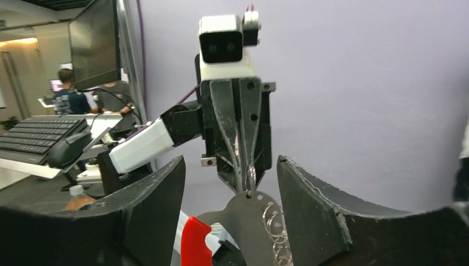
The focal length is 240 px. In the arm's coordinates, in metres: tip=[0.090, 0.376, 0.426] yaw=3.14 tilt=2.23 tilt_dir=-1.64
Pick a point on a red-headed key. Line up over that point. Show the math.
Red-headed key: pixel (196, 253)
Where the gripper would land: (240, 258)
Error right in the image ~ -0.033 m
Error up in the image ~ 0.010 m
Image right, in the arm's axes = (cos(yaw), sin(yaw)) = (cos(3.14), sin(3.14)) = (-1.000, 0.002)
Image up, in the arm's axes = (-sin(yaw), cos(yaw)) = (-0.002, -1.000)
Move = error right * image right + error up * image up = -0.033 * (-1.000, 0.002) + 0.010 * (-0.002, -1.000) = (0.033, -0.010) m
Target = tip + move = (0.090, 0.376) + (0.033, -0.010) = (0.123, 0.366) m
Length of the move = sqrt(0.033**2 + (-0.010)**2) = 0.034 m
Lined up to begin with (within 0.02 m)? 0.034 >= 0.02, so no
